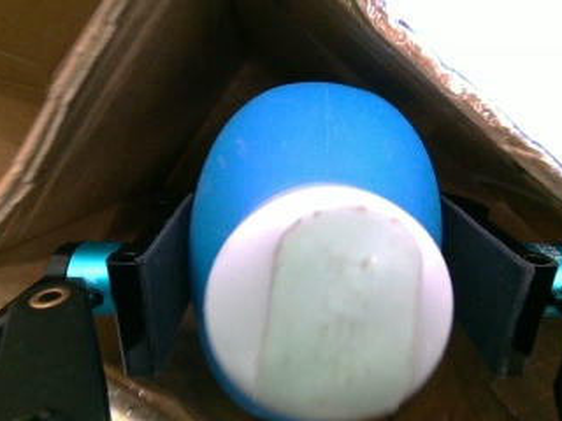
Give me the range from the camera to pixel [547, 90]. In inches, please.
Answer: 8.7
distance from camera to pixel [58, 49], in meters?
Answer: 0.216
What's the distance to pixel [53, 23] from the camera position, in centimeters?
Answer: 20.1
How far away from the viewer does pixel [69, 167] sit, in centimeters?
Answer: 10.1
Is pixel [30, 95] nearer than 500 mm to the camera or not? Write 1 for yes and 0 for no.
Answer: 1
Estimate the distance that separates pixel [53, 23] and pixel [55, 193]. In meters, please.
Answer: 0.148
